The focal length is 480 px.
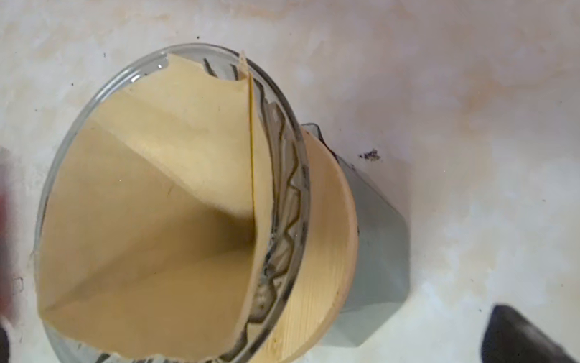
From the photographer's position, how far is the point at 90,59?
439 millimetres

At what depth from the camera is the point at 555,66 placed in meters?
0.281

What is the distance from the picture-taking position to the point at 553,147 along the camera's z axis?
0.903 feet

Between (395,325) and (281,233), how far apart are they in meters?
0.167

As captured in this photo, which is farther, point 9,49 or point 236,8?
point 9,49

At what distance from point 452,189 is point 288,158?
169mm

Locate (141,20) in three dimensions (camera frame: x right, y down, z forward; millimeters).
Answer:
(-140, -140, 423)

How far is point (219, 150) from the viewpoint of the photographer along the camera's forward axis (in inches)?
7.31

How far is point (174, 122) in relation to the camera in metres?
0.183

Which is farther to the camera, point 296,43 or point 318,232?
point 296,43

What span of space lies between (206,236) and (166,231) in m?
0.018

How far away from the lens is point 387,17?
32.7cm

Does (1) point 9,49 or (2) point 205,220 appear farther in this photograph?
(1) point 9,49

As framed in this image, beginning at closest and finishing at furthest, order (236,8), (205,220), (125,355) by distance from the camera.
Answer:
1. (125,355)
2. (205,220)
3. (236,8)

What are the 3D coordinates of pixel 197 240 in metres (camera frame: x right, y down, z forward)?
(-0.041, 0.022, 0.217)

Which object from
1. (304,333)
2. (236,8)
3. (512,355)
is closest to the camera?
(512,355)

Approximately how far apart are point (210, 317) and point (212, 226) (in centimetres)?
5.9

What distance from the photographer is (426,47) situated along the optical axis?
1.025ft

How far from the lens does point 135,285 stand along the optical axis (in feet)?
0.624

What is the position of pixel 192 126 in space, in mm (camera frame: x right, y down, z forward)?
(-38, -20, 182)

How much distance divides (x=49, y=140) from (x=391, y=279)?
33.0 cm

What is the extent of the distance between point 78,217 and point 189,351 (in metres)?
0.072

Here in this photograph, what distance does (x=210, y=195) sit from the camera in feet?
0.699
